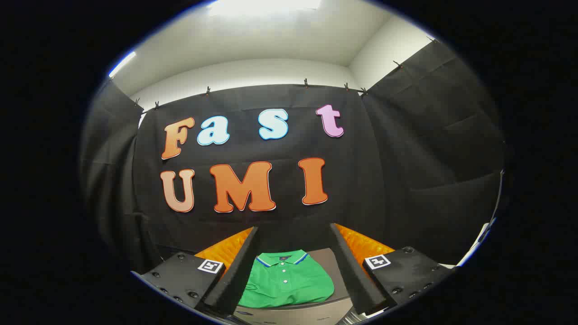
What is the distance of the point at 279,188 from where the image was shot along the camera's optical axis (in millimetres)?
864

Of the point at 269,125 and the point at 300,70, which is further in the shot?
the point at 300,70

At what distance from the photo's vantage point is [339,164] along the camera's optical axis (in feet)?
3.172

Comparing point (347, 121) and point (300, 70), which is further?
point (300, 70)

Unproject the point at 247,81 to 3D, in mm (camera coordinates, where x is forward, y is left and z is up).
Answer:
(1327, 504, 1106)

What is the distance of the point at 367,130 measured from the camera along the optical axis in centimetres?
104.7

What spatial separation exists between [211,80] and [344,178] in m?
1.871

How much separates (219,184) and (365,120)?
1213mm

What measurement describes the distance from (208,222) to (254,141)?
2.176 ft

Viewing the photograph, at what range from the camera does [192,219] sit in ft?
2.419

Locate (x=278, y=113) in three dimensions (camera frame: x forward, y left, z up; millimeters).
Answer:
(980, 103, 446)

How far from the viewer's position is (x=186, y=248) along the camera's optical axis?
26.54 inches

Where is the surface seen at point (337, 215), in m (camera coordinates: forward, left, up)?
(0.889, -0.287, -0.355)

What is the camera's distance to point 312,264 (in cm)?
36.1

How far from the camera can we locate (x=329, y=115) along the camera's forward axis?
103.7 cm

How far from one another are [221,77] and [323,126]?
1425mm

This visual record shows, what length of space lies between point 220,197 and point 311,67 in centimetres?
201.9

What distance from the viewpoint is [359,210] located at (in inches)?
36.16

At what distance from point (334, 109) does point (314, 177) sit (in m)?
0.660

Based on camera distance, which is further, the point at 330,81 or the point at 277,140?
the point at 330,81

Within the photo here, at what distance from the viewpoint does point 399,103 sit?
78.7 cm
